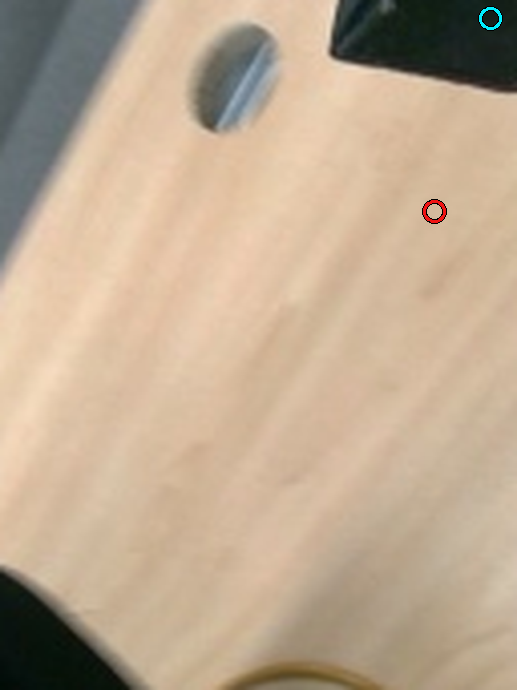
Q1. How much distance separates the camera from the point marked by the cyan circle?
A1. Roughly 8.9 cm

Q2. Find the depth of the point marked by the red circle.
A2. Roughly 34.6 cm

